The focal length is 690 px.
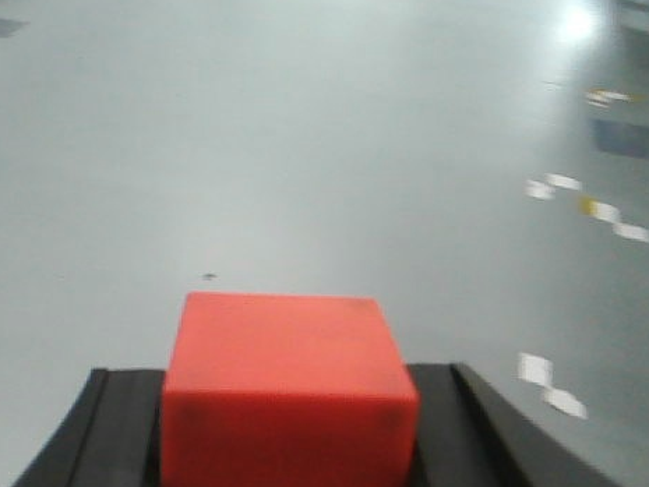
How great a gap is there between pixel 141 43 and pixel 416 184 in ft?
3.538

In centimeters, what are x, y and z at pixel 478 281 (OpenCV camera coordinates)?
(33.4, 8.2, 154.5)

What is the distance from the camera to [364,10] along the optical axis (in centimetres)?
245.1

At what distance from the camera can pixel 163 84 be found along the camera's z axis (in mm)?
2055

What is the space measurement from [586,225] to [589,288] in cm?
20.7

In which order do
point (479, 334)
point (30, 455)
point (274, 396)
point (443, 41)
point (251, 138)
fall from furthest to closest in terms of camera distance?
point (443, 41) > point (251, 138) > point (479, 334) > point (30, 455) > point (274, 396)

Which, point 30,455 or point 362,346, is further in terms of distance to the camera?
point 30,455

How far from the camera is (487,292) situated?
4.999 ft

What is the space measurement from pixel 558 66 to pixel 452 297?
3.528 ft

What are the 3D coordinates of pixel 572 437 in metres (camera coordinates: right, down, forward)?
(0.442, 0.347, 1.290)

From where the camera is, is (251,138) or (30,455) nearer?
(30,455)

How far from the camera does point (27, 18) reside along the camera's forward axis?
2319 mm

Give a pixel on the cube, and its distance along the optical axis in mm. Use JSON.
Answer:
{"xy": [289, 402], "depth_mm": 99}

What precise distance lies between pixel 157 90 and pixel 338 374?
80.52 inches

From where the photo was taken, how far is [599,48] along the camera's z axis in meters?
2.303

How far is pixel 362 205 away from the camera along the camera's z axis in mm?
1701

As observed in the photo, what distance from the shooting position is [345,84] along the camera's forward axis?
209.5 centimetres

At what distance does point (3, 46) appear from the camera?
7.143 ft
